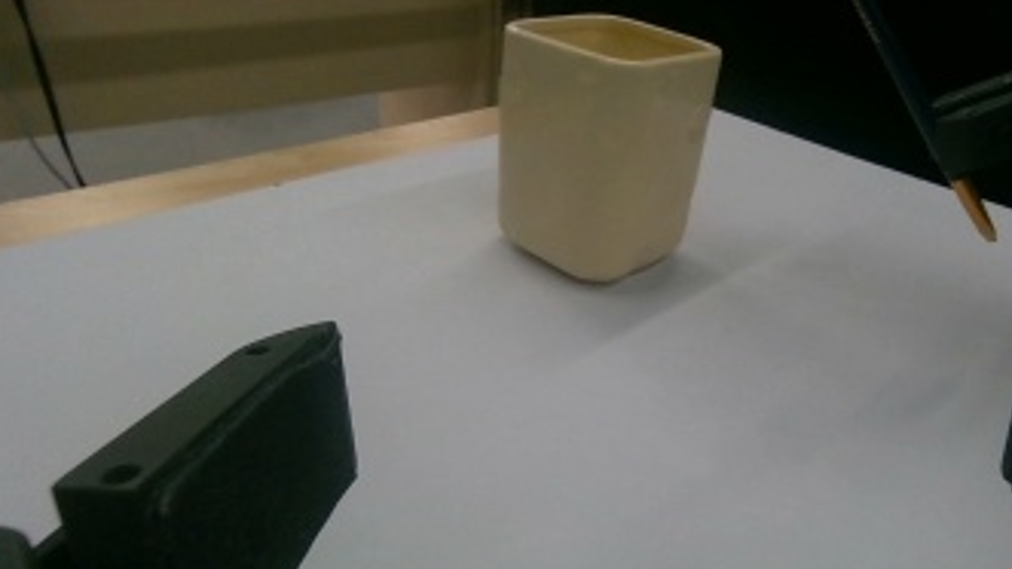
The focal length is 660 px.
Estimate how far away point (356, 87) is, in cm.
157.8
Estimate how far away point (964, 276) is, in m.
0.39
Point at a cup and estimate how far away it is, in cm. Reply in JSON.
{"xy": [606, 78], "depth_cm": 27.3}
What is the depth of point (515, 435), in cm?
24.4
